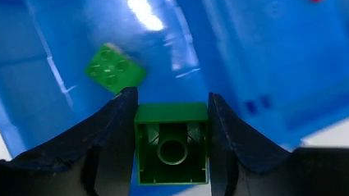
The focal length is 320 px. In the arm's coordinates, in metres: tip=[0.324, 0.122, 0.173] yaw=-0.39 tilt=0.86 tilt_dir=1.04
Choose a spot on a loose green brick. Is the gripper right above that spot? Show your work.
Loose green brick: pixel (113, 69)
Going straight down, the gripper lands at: (172, 98)
Gap right in the picture ≈ -0.035 m
Gap up in the picture ≈ 0.006 m
Picture right, in the arm's axes = (cos(yaw), sin(yaw)) = (cos(-0.39), sin(-0.39)) = (0.925, -0.380)
Picture up, in the arm's axes = (-sin(yaw), cos(yaw)) = (0.380, 0.925)
Move = gap right × picture right + gap up × picture up = -0.035 × (0.925, -0.380) + 0.006 × (0.380, 0.925) = (-0.030, 0.019) m
Goal = tip + move = (0.324, 0.122) + (-0.030, 0.019) = (0.294, 0.141) m
Length of the move = √((-0.030)² + 0.019²) = 0.036 m
Lined up (within 0.02 m)? 0.036 ≥ 0.02, so no
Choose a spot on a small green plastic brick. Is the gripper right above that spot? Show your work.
Small green plastic brick: pixel (171, 150)
Going straight down, the gripper lands at: (172, 98)
Gap right in the picture ≈ -0.002 m
Gap up in the picture ≈ -0.018 m
Picture right, in the arm's axes = (cos(yaw), sin(yaw)) = (cos(-0.39), sin(-0.39)) = (0.925, -0.380)
Picture up, in the arm's axes = (-sin(yaw), cos(yaw)) = (0.380, 0.925)
Move = gap right × picture right + gap up × picture up = -0.002 × (0.925, -0.380) + (-0.018) × (0.380, 0.925) = (-0.009, -0.016) m
Goal = tip + move = (0.324, 0.122) + (-0.009, -0.016) = (0.315, 0.106) m
Length of the move = √((-0.009)² + (-0.016)²) = 0.018 m
Lined up (within 0.02 m)? 0.018 < 0.02, so yes
